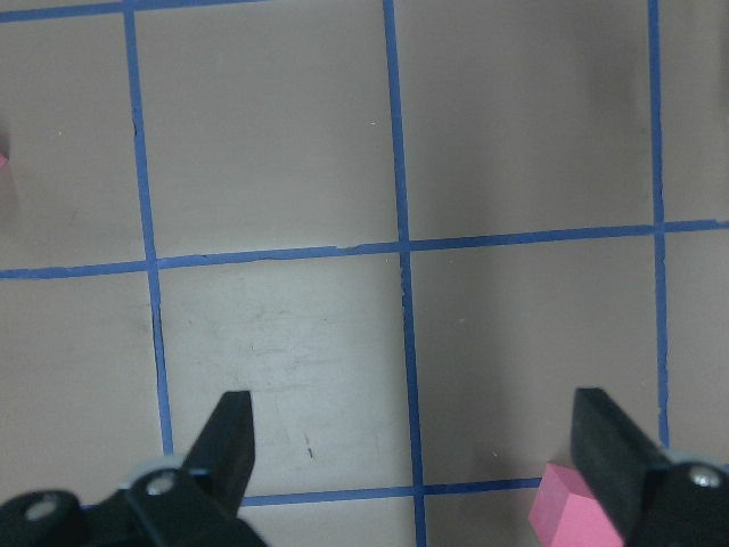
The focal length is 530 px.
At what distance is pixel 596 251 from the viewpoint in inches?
19.69

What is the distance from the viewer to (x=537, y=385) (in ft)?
1.67

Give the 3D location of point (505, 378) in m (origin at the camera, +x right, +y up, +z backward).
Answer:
(0.125, -0.102, -0.508)

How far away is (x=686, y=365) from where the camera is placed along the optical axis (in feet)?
1.66

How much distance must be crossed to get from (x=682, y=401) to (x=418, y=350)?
258 mm

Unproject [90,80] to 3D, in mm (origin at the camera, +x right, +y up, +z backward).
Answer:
(-262, 177, -492)

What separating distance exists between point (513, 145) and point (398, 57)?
0.13 m

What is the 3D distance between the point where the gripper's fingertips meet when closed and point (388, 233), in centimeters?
34.9

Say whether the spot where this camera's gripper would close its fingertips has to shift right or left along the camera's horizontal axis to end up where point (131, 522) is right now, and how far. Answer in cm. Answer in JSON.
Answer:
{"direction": "left", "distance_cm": 5.3}

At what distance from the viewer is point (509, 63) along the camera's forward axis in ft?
1.61

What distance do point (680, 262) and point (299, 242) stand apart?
0.36 meters

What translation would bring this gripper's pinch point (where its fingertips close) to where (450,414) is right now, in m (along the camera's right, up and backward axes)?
(0.062, -0.098, -0.351)

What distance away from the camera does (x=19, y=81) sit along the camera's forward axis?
1.612 ft

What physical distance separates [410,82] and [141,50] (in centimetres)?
25.0

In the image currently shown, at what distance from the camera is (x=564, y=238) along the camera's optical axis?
50.0 cm

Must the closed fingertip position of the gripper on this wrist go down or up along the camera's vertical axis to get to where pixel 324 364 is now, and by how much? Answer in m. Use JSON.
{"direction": "down", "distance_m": 0.049}

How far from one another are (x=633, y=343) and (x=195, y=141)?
1.490 ft

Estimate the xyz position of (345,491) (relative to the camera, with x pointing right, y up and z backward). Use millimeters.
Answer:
(-27, -213, -516)

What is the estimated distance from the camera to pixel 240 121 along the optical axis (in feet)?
1.62

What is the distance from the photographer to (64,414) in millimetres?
512

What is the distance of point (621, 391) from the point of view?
1.667 ft

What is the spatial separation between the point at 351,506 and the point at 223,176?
339 millimetres
